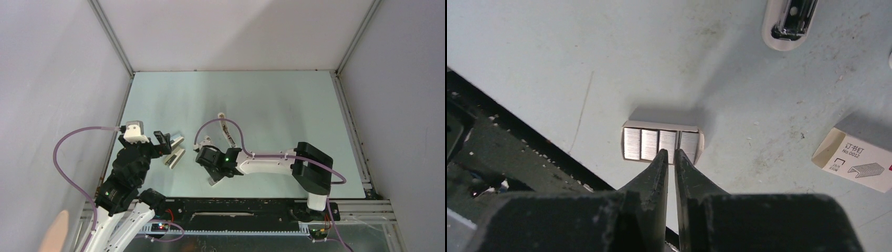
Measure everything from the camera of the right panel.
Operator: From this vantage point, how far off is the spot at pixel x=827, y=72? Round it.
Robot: 0.15 m
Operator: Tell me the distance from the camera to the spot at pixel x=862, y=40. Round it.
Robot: 0.14 m
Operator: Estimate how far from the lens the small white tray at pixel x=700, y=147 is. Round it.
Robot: 0.17 m
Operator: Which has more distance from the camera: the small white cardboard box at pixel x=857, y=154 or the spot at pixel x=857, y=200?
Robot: the spot at pixel x=857, y=200
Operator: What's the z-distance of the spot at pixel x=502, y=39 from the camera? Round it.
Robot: 0.16 m
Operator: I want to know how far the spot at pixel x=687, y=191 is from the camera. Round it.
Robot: 0.08 m
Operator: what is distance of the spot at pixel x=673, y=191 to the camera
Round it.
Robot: 0.08 m
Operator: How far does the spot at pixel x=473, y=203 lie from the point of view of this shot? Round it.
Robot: 0.21 m
